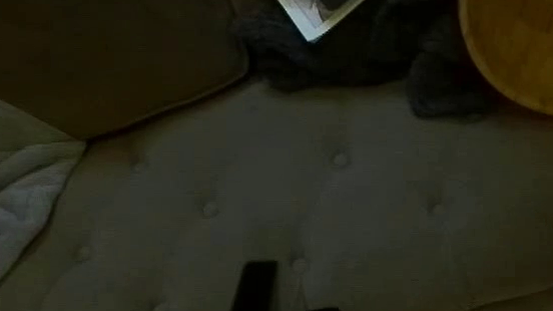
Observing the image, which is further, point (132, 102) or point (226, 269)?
point (132, 102)

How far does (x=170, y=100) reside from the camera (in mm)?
911

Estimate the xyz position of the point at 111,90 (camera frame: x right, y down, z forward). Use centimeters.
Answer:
(-19.0, -7.4, 88.3)

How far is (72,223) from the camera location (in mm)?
905

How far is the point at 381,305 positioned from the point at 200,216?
24.4 centimetres

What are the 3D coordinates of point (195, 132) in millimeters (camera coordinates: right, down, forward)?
(-99, -27, 934)

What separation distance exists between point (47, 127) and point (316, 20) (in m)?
0.340

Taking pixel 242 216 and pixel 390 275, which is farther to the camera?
pixel 242 216

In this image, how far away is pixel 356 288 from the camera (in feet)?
2.426

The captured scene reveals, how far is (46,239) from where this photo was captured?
2.961 ft

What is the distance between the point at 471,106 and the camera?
2.578 feet

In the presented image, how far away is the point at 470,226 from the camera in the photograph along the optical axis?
73.8 centimetres

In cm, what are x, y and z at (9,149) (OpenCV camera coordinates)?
(-31.1, -0.5, 89.4)

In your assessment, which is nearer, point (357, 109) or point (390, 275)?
point (390, 275)

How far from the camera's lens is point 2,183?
907 millimetres

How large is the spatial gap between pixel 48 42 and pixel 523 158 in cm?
52.4

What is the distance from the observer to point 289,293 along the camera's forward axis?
76.0 cm

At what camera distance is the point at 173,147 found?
929 mm

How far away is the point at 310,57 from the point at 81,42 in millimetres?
251

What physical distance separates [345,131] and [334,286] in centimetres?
19.6

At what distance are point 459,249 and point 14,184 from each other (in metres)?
0.533
